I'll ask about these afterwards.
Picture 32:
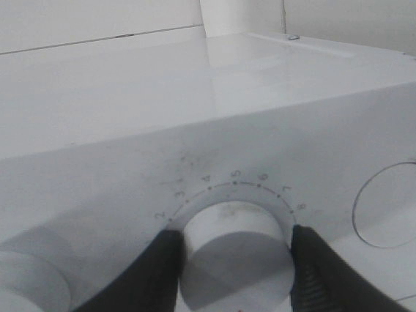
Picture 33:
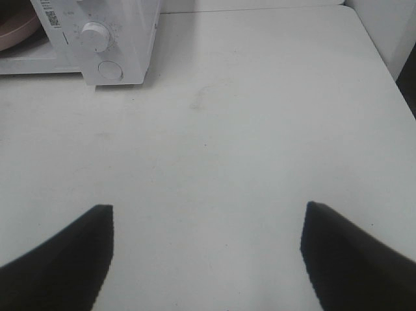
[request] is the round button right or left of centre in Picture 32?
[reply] Right.
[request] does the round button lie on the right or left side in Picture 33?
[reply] Left.
